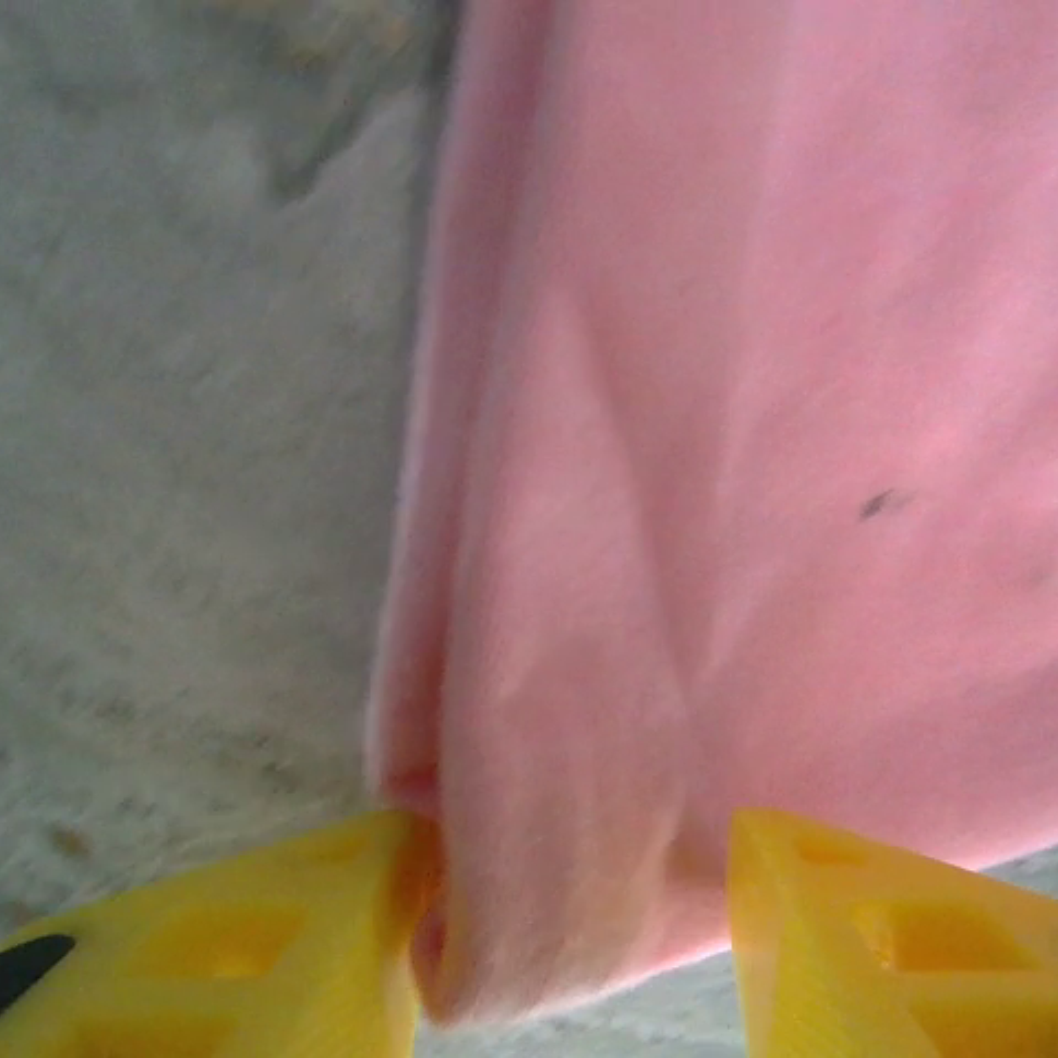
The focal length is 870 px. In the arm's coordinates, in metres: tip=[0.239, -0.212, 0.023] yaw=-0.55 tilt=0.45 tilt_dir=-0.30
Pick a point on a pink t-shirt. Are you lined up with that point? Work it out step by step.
Pink t-shirt: at (832, 479)
Going straight down, the gripper lands at: (578, 855)
Gap right in the image ≈ 0.031 m
Gap up in the image ≈ 0.037 m
Image right, in the arm's axes = (cos(yaw), sin(yaw)) = (cos(-0.55), sin(-0.55)) = (0.853, -0.523)
Image up, in the arm's axes = (-sin(yaw), cos(yaw)) = (0.523, 0.853)
Move = gap right × image right + gap up × image up = 0.031 × (0.853, -0.523) + 0.037 × (0.523, 0.853) = (0.046, 0.015) m
New position = tip + move = (0.239, -0.212) + (0.046, 0.015) = (0.285, -0.197) m
Distance to move = √(0.046² + 0.015²) = 0.048 m
Lined up (within 0.02 m)? 0.048 ≥ 0.02, so no
